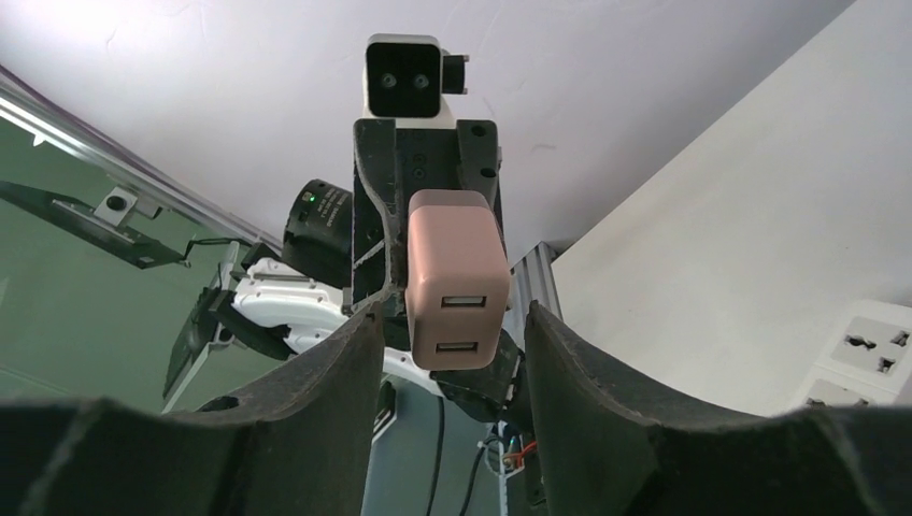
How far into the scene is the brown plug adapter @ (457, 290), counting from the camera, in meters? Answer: approximately 0.122 m
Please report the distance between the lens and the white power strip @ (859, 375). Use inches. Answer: approximately 11.3 in
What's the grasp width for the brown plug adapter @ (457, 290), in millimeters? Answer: approximately 27 mm
